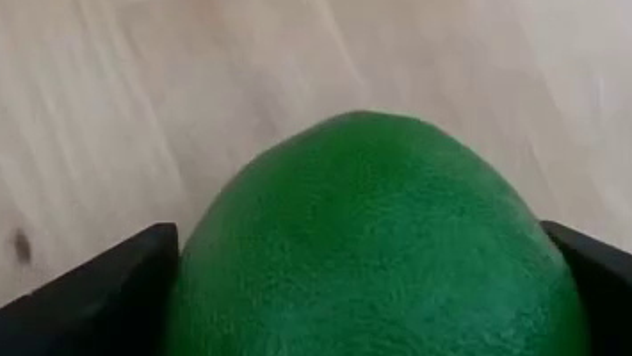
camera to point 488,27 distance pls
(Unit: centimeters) 14.6
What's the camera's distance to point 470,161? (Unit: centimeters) 9.4
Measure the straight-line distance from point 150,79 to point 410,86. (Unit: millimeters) 60
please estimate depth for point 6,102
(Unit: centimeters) 11.3
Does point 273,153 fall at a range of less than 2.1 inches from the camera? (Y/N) N.
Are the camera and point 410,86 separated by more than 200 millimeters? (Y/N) N.
